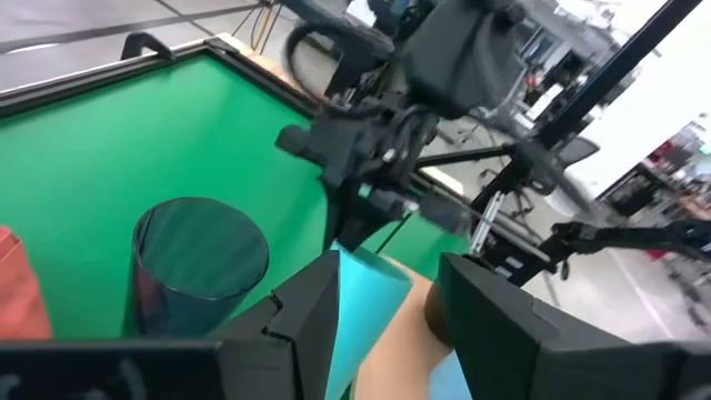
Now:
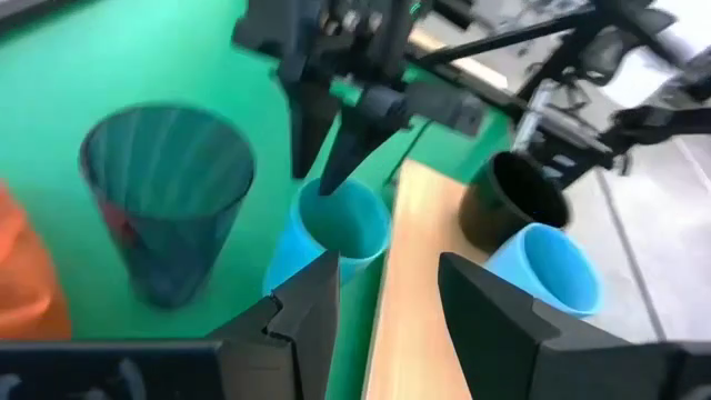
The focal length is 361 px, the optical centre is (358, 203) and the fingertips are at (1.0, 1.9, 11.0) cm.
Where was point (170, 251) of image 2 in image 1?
[186, 324]
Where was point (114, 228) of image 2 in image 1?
[144, 299]
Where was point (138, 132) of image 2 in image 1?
[174, 218]
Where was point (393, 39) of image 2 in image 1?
[407, 164]
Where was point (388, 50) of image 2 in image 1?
[403, 170]
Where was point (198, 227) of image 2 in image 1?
[215, 306]
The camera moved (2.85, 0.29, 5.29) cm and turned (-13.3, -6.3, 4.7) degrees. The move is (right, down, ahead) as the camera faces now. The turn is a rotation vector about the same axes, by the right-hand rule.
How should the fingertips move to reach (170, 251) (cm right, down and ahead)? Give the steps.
Same point in image 1: (186, 324)
Lens distortion: small
Corrected for the turn = (186, 324) rotated by (13.3, 6.3, -4.7) degrees = (246, 244)
Parallax in x = 246 − 170 = 76 px
Pixels from centre = 246 − 358 = -112 px
Depth = (focal length × move right − pixels from centre × move ahead) ÷ parallax = (361 × 2.85 − (-112) × 5.29) ÷ 76 = (1028.85 − (-592.48)) ÷ 76 = 1621.33 ÷ 76 = 21.3 cm
Right of the camera = (x − centre x) × depth ÷ focal length = (170 − 358) × 21.3 ÷ 361 = -11.1 cm
Down from the camera = (y − centre y) × depth ÷ focal length = (251 − 203) × 21.3 ÷ 361 = 2.8 cm
Offset = (right, down, depth) − fingertips = (-11.1, 2.8, 21.3) − (1.0, 1.9, 11.0) = (-12.1, 0.9, 10.3) cm
Would the fingertips close on that exact spot? no
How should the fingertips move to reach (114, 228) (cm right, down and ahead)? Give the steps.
Same point in image 1: (144, 299)
Lens distortion: small
Corrected for the turn = (144, 299) rotated by (13.3, 6.3, -4.7) degrees = (206, 224)
Parallax in x = 206 − 114 = 92 px
Pixels from centre = 206 − 358 = -152 px
Depth = (focal length × move right − pixels from centre × move ahead) ÷ parallax = (361 × 2.85 − (-152) × 5.29) ÷ 92 = (1028.85 − (-804.08)) ÷ 92 = 1832.93 ÷ 92 = 19.9 cm
Right of the camera ≈ -13.6 cm
Down from the camera ≈ 1.4 cm
Offset = (right, down, depth) − fingertips = (-13.6, 1.4, 19.9) − (1.0, 1.9, 11.0) = (-14.6, -0.5, 8.9) cm
Would the fingertips close on that exact spot? no
